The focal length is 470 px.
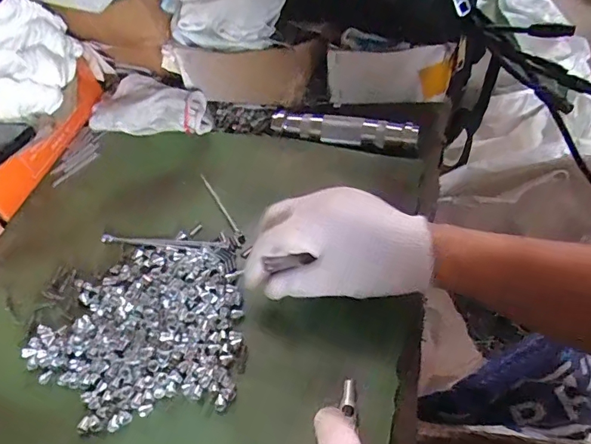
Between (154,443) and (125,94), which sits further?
(125,94)

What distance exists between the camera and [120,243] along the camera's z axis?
0.401m

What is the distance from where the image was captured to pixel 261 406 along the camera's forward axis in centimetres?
30.9

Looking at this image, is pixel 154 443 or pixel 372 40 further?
pixel 372 40

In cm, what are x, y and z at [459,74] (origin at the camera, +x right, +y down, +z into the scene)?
(16.7, -14.9, 48.1)

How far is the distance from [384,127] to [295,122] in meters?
0.085

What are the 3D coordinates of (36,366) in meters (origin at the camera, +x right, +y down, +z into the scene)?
(-0.185, 0.103, 0.336)

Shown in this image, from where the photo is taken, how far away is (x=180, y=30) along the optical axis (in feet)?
1.457

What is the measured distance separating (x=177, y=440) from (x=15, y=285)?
196 mm

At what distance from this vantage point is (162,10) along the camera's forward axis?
0.469 meters

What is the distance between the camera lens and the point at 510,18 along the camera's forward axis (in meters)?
0.679

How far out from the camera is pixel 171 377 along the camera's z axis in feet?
1.050

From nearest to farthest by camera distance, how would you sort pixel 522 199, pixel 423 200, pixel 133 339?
pixel 133 339 < pixel 423 200 < pixel 522 199

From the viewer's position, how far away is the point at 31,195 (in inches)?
17.47

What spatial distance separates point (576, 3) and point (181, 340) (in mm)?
1213

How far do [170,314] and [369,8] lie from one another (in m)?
0.320

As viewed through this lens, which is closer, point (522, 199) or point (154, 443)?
point (154, 443)

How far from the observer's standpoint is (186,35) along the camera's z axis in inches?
17.57

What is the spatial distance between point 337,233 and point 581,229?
1.340ft

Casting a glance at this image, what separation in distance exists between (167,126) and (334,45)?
7.00 inches

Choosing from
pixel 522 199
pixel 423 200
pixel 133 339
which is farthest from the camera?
pixel 522 199

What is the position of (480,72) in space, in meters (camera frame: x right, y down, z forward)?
(0.182, -0.146, 0.466)

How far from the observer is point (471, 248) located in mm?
307
